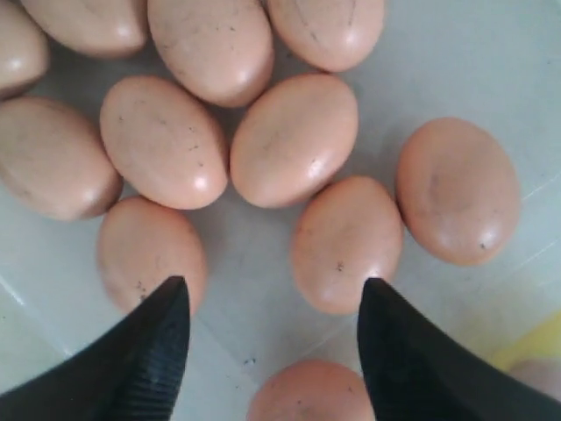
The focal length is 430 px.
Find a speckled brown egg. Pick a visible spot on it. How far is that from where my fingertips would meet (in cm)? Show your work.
Where the fingertips would meet: pixel (277, 308), depth ≈ 12.0 cm
Speckled brown egg: pixel (149, 243), depth ≈ 16.3 cm
Ahead = object depth − fingertip depth = 16.3 − 12.0 = 4.3 cm
Right of the fingertips ≈ -4.8 cm
Down from the fingertips ≈ -1.3 cm
Total distance = √(ahead² + right² + down²) = √(4.3² + (-4.8)² + (-1.3)²) = 6.6 cm
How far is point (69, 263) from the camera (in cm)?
21.1
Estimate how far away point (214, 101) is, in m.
0.160
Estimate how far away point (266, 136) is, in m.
0.149
